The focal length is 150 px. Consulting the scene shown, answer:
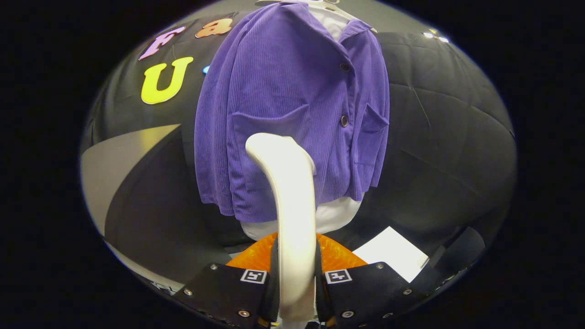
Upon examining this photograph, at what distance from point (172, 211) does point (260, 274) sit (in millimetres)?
214

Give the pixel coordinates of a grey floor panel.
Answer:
[114, 164]

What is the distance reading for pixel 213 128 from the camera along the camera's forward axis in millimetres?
194

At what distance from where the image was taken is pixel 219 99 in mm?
175

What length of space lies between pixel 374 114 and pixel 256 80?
22.0 centimetres

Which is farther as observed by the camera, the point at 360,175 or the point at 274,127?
the point at 360,175

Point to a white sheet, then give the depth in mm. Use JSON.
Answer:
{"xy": [392, 253], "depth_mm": 452}

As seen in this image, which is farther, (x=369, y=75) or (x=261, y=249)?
(x=369, y=75)

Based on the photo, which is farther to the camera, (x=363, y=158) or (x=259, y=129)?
(x=363, y=158)

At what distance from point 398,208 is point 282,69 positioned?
0.81m

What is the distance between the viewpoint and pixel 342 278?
5.8 centimetres

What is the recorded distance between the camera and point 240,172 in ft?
0.74

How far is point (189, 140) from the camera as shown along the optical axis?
0.62 meters

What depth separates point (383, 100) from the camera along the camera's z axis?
0.27m

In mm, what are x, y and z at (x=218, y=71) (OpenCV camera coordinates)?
(-129, -186, 166)

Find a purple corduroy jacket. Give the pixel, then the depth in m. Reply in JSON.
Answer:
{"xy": [292, 101], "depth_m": 0.208}

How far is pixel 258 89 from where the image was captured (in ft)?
0.60

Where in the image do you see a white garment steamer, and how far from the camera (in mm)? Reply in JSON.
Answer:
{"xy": [287, 196], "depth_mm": 123}

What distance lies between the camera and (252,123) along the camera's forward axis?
0.20 metres

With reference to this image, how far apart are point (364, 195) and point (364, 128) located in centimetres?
65.0

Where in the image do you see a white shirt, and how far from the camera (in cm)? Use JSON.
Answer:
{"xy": [340, 215], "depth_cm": 36.0}

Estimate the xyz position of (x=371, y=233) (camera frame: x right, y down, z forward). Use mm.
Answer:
(443, 430, 740)
